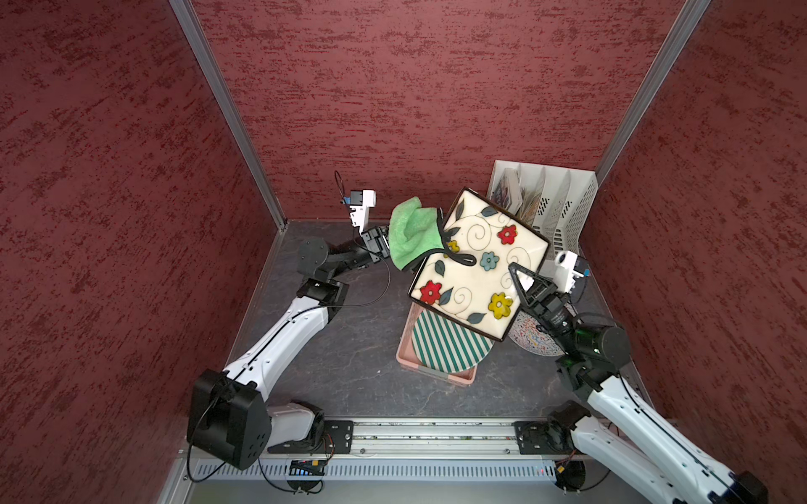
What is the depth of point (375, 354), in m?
0.89
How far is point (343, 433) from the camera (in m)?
0.76
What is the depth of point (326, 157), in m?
1.04
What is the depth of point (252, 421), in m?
0.40
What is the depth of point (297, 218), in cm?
126.0
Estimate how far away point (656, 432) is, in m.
0.47
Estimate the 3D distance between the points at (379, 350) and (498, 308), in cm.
46.9
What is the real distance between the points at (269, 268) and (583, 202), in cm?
115.9
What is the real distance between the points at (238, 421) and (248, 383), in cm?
4.6
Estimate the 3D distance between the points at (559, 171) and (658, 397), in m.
0.73
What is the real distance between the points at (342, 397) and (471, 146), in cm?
85.2
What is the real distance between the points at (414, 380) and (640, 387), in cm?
66.0
